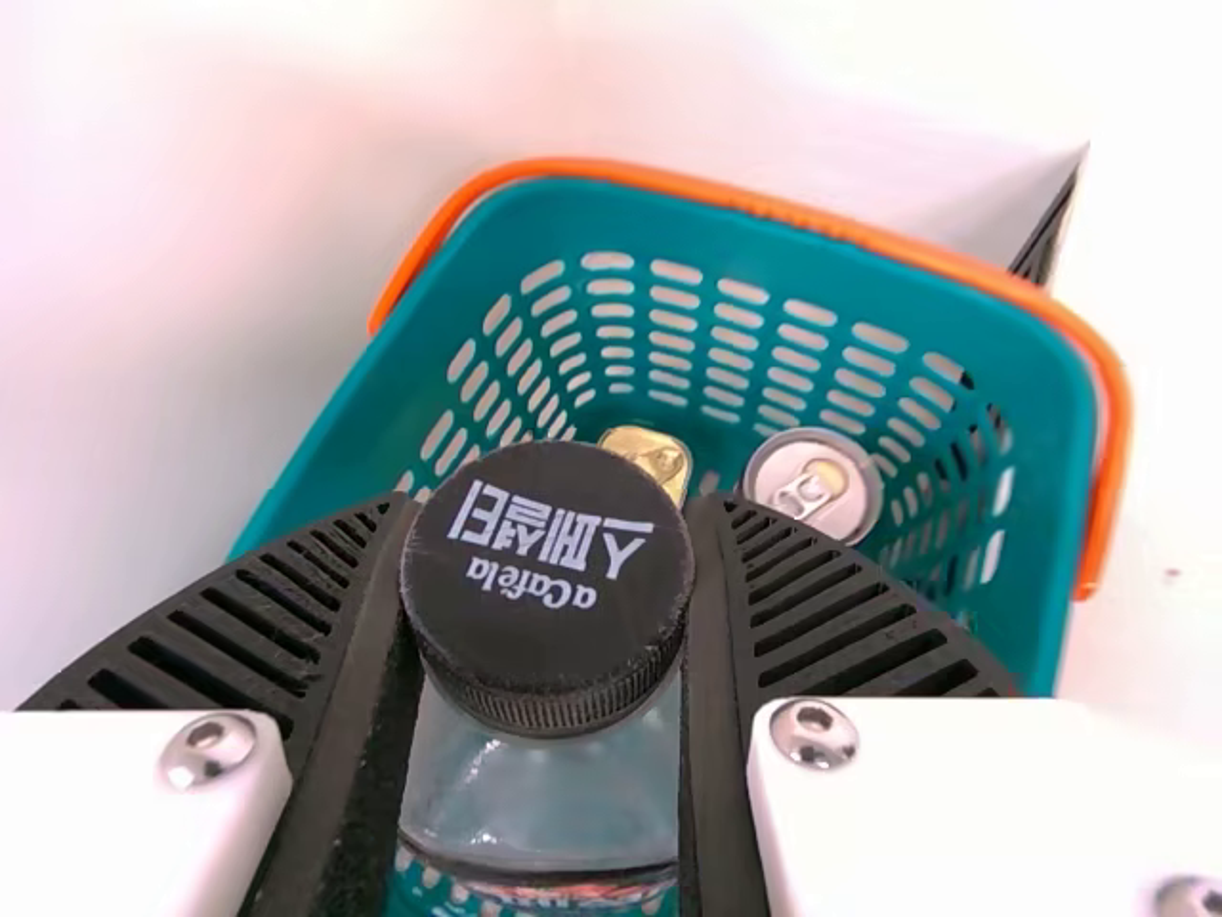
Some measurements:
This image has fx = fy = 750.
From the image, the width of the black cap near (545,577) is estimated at 3.8 centimeters.
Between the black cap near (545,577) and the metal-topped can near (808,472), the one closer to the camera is the black cap.
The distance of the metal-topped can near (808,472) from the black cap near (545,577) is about 22.7 centimeters.
